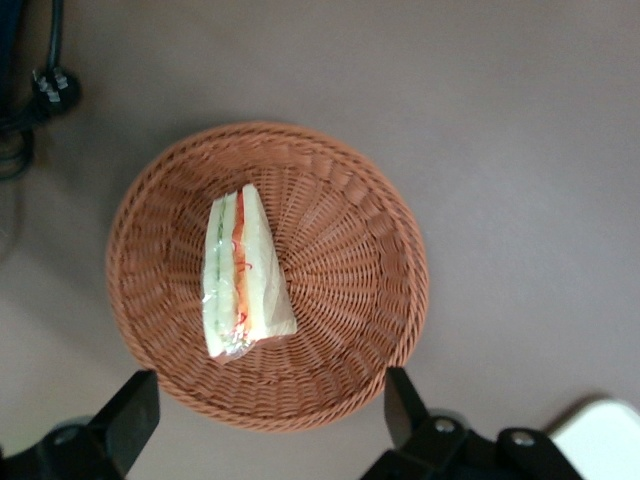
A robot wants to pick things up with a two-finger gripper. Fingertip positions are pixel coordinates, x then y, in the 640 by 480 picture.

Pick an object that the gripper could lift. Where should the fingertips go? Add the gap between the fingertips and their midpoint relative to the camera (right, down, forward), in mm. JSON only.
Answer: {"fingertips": [[191, 290], [282, 270]], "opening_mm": 81, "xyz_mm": [-72, 29, 324]}

